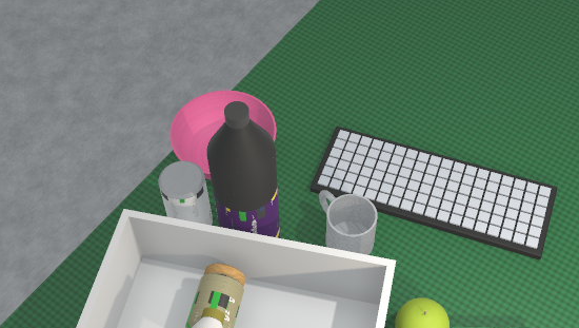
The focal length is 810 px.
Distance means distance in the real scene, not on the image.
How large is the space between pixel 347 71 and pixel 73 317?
62.3 cm

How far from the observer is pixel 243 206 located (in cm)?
105.5

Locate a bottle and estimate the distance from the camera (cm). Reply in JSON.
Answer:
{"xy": [244, 174], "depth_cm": 100.1}

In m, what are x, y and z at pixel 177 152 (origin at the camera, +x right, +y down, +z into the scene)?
(-0.176, -0.018, 1.260)

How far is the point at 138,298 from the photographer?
1162mm

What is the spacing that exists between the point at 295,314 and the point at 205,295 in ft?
0.448

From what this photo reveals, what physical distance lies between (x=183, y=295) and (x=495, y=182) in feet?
1.664

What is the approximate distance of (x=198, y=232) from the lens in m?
1.098

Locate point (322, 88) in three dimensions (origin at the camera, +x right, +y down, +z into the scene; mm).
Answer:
(57, -130, 1393)

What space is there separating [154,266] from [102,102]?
55.16 inches

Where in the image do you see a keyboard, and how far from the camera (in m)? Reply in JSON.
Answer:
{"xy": [439, 191], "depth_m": 1.244}

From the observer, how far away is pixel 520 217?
1214mm

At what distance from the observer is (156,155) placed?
2.375 metres

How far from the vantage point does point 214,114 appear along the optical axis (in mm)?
1330

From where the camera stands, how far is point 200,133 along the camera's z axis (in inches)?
52.11

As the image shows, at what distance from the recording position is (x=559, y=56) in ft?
4.672
